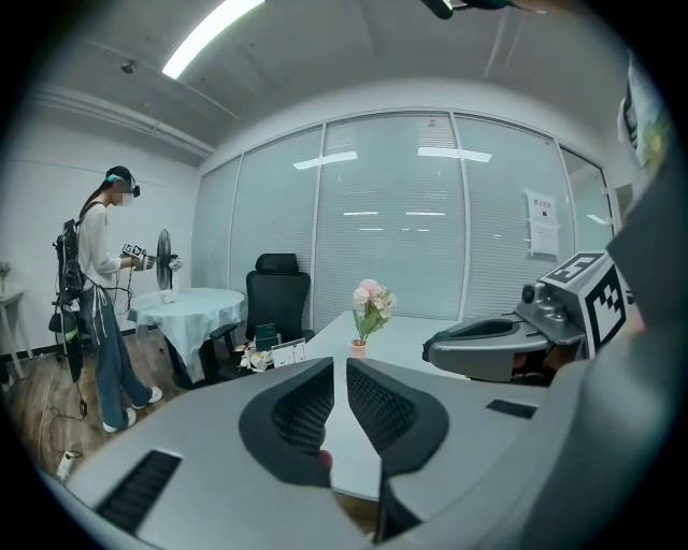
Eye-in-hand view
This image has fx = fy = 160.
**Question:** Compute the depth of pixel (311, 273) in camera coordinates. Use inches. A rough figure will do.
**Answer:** 52 inches.

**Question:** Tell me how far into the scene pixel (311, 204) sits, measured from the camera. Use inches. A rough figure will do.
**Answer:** About 51 inches from the camera.

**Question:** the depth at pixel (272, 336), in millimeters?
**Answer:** The camera is 991 millimeters from pixel (272, 336).

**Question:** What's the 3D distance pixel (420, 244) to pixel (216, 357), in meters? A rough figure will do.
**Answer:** I get 2.18 meters.

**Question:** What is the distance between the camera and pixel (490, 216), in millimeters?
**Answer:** About 866 millimeters.

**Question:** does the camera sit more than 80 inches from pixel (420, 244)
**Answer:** No.

